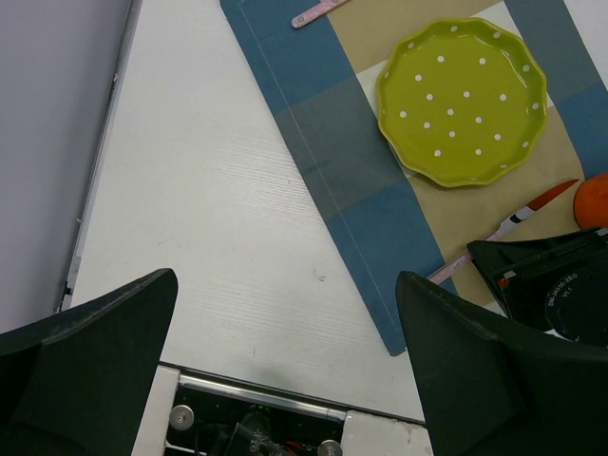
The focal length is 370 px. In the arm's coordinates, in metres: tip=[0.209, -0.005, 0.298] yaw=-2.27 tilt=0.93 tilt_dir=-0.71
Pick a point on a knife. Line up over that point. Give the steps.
Knife: at (444, 273)
Going straight down, the gripper lands at: (292, 260)
Offset right in the image: about 0.175 m
Offset up in the image: about -0.014 m
Image right, in the arm's axes = (cos(yaw), sin(yaw)) = (cos(-2.27), sin(-2.27)) = (-0.644, -0.765)
Image up, in the arm's axes = (-sin(yaw), cos(yaw)) = (0.765, -0.644)
Move = offset right * image right + offset up * image up = 0.175 * (-0.644, -0.765) + (-0.014) * (0.765, -0.644) = (-0.123, -0.125) m
New position = tip + move = (0.209, -0.005) + (-0.123, -0.125) = (0.086, -0.130) m
Length of the move = sqrt((-0.123)^2 + (-0.125)^2) = 0.175 m
Lined up already (within 0.02 m)? 0.175 >= 0.02, so no
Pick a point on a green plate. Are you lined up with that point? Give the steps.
Green plate: at (461, 85)
Going straight down, the gripper lands at: (292, 260)
Offset right in the image: about 0.196 m
Offset up in the image: about 0.204 m
Image right, in the arm's axes = (cos(yaw), sin(yaw)) = (cos(-2.27), sin(-2.27)) = (-0.644, -0.765)
Image up, in the arm's axes = (-sin(yaw), cos(yaw)) = (0.765, -0.644)
Move = offset right * image right + offset up * image up = 0.196 * (-0.644, -0.765) + 0.204 * (0.765, -0.644) = (0.030, -0.281) m
New position = tip + move = (0.209, -0.005) + (0.030, -0.281) = (0.239, -0.286) m
Length of the move = sqrt(0.030^2 + (-0.281)^2) = 0.283 m
Lined up (within 0.02 m)? 0.283 >= 0.02, so no
